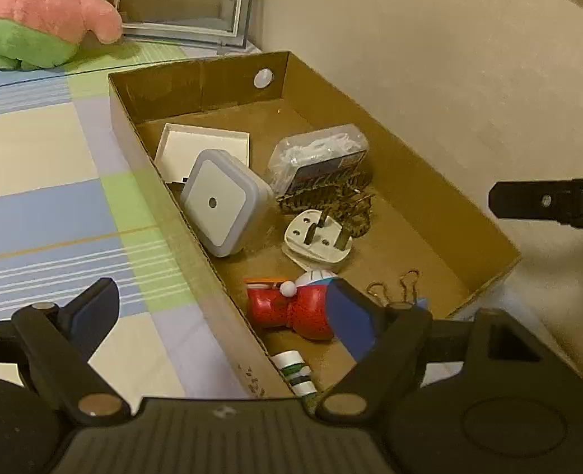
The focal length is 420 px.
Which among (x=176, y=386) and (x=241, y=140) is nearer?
(x=176, y=386)

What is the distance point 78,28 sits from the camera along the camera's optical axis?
0.425m

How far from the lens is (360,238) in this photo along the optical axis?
1.169ft

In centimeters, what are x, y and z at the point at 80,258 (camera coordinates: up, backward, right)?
(-1.9, -28.3, -15.5)

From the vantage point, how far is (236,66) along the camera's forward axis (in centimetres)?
42.3

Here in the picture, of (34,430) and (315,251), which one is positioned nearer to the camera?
(34,430)

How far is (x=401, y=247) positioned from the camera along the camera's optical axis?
35.8 centimetres

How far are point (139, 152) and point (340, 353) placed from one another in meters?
0.207

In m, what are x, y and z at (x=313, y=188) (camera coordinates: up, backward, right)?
(0.041, -0.355, 0.019)

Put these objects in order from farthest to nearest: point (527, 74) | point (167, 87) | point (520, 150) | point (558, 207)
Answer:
point (167, 87)
point (520, 150)
point (527, 74)
point (558, 207)

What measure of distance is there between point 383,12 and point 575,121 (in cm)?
23.1

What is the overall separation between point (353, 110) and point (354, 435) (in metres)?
0.371

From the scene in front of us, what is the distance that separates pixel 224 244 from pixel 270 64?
25.2 centimetres

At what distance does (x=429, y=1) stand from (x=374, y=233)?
0.741ft

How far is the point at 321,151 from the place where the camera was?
1.109 ft

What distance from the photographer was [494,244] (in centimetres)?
30.7

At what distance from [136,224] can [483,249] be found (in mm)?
281

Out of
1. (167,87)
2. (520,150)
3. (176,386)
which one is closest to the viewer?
(176,386)

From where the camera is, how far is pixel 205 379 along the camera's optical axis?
24.7cm

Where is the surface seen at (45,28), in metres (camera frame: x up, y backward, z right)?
(0.246, -0.390, -0.289)

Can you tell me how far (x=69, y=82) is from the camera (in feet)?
1.429

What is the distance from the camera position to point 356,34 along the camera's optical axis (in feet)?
1.418

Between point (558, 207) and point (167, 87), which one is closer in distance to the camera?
point (558, 207)
